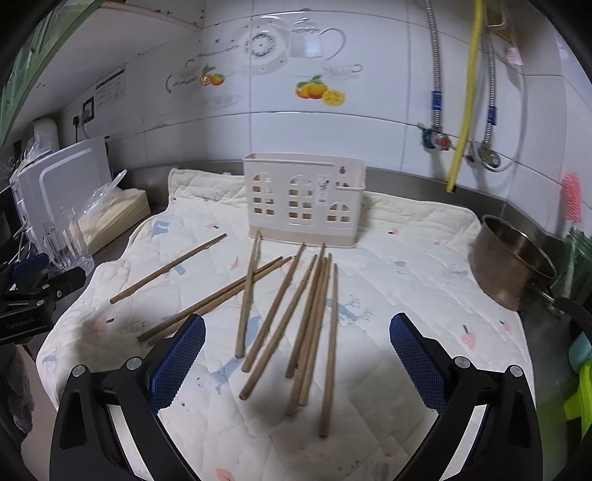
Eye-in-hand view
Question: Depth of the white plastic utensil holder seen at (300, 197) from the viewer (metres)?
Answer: 0.345 metres

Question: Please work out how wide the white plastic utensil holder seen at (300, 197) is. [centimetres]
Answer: 18.7 centimetres

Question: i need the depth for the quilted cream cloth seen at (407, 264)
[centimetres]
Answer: 34.5 centimetres

